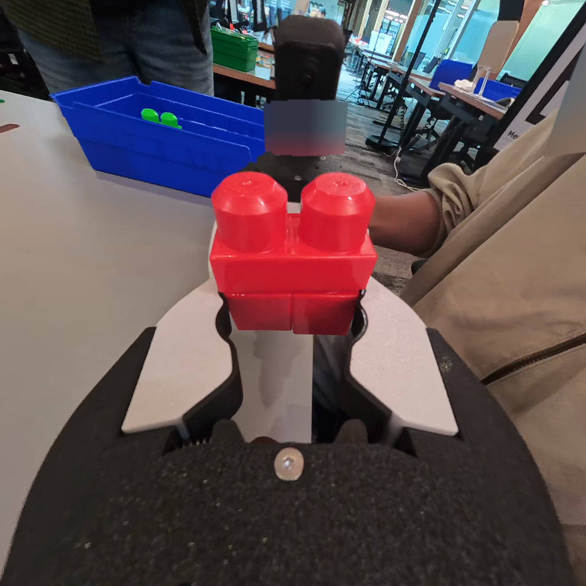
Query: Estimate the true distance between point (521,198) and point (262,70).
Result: Around 1804mm.
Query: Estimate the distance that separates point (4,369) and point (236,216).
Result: Around 267mm.
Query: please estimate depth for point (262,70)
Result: Around 1496mm.
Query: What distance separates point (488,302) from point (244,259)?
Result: Around 290mm.
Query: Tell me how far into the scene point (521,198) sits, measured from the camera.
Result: Around 272mm.
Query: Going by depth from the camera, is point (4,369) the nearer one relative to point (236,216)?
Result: No.
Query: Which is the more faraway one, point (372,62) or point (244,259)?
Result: Point (372,62).
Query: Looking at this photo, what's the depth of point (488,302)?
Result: Around 266mm.
